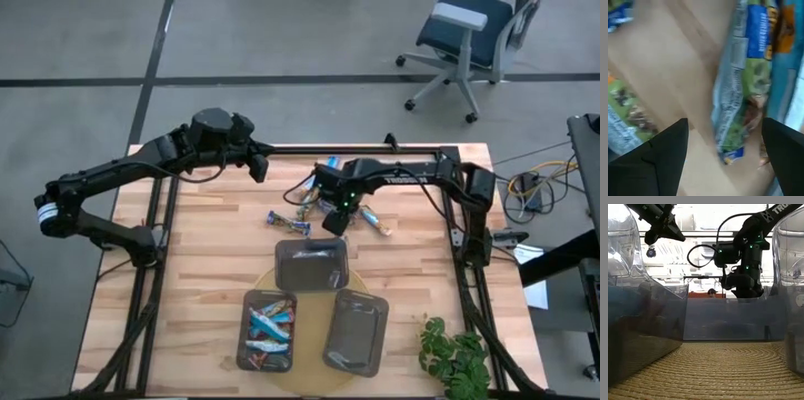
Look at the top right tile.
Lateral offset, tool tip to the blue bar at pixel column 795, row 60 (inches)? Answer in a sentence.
Measured sideways from the fingers, the position of the blue bar at pixel column 795, row 60 is 1.6 in to the right.
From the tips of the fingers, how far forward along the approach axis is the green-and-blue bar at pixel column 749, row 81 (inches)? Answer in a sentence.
The along-axis distance from the fingertips to the green-and-blue bar at pixel column 749, row 81 works out to 0.6 in.
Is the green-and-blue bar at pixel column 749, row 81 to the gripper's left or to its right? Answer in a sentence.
The green-and-blue bar at pixel column 749, row 81 lies to the gripper's right.
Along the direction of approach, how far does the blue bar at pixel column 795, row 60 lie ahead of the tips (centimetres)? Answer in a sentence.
The remaining forward travel before the fingers are even with the blue bar at pixel column 795, row 60 is 1.4 cm.
